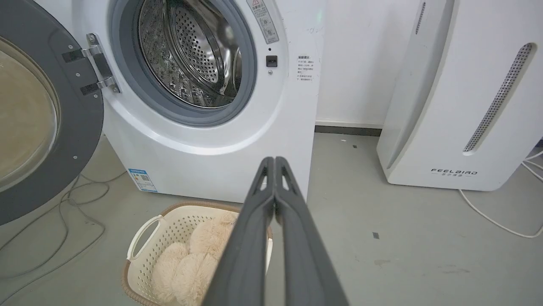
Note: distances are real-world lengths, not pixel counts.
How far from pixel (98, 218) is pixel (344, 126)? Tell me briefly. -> roughly 106.9 centimeters
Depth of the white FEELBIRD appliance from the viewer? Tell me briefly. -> It's roughly 53.1 centimeters from the lens.
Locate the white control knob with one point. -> I don't see the white control knob anywhere in the frame.
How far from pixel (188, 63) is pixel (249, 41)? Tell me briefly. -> Around 52.8 centimeters.
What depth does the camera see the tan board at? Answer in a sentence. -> I can't tell, because I don't see any tan board.
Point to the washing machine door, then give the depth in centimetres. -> (38, 114), 39.4 centimeters
